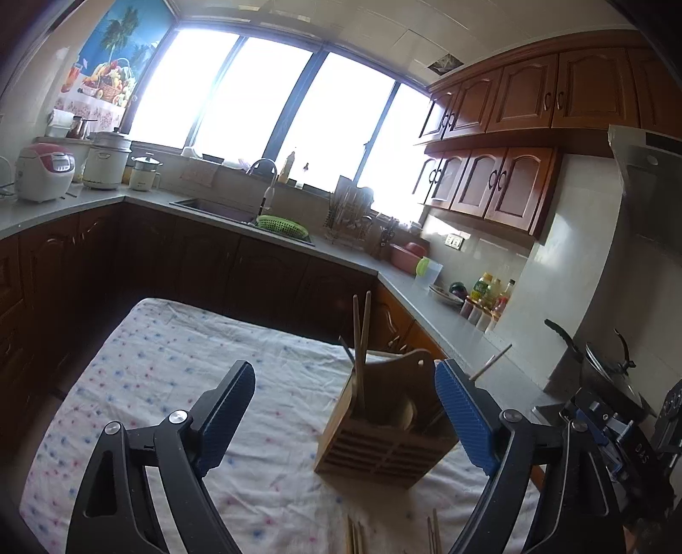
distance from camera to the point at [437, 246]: 209cm.
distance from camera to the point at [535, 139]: 85cm.
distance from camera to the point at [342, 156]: 193cm.
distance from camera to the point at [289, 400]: 41cm.
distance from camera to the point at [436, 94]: 168cm.
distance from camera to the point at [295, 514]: 22cm.
